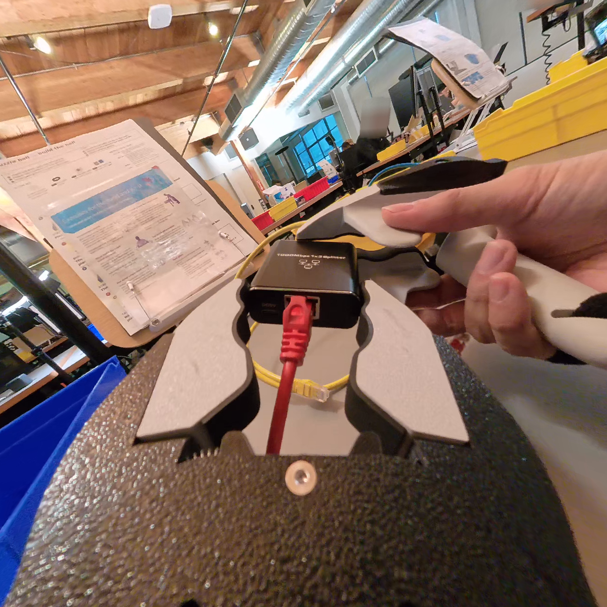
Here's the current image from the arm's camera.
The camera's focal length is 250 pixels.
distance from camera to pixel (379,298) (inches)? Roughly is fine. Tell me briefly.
In camera coordinates, pixel (379,298) has a depth of 4 inches.
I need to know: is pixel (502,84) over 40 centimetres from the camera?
yes
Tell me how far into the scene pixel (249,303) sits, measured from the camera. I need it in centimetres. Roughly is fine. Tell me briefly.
Pixel (249,303) sits 12 centimetres from the camera.
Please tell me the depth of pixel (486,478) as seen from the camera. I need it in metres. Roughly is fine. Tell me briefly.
Pixel (486,478) sits 0.05 metres from the camera.
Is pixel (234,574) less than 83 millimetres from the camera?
yes
